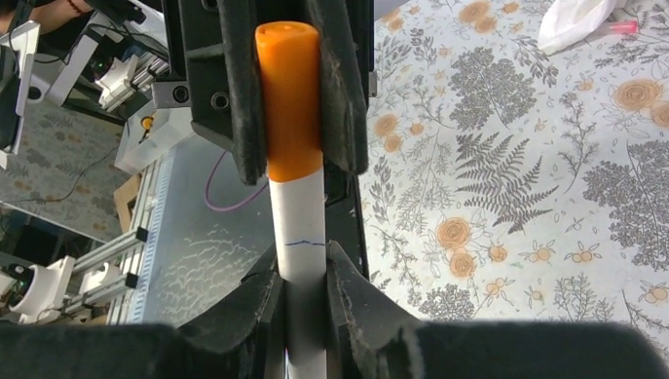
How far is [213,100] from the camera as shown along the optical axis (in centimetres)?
13.1

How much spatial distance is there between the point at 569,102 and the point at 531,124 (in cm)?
4.5

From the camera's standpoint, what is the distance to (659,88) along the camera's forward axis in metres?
0.45

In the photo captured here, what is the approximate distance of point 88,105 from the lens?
1827 millimetres

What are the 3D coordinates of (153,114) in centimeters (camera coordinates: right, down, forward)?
(-46.6, -19.3, 105.7)

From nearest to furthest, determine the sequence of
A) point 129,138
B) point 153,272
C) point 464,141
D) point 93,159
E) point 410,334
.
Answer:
point 410,334
point 464,141
point 153,272
point 129,138
point 93,159

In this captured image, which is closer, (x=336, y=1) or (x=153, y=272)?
(x=336, y=1)

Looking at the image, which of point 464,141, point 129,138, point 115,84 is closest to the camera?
point 464,141

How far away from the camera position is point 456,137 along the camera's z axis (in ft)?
1.84

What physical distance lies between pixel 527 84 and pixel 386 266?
0.29 m

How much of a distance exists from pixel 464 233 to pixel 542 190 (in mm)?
94

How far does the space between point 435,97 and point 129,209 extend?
2034 millimetres

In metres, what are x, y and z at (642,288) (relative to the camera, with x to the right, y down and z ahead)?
(0.266, 0.086, 0.376)

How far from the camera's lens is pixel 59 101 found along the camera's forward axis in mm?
729

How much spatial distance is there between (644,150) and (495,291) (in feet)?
0.66

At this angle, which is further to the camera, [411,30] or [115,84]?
[115,84]

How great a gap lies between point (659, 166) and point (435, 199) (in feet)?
0.72

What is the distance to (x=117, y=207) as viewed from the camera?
2.32m

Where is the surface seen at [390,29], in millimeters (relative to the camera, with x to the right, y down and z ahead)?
(98, -280, 748)

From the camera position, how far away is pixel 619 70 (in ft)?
1.58

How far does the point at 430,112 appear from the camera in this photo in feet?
1.99

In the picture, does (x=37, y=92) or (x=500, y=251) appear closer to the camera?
(x=500, y=251)

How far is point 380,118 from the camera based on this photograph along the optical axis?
2.159 ft
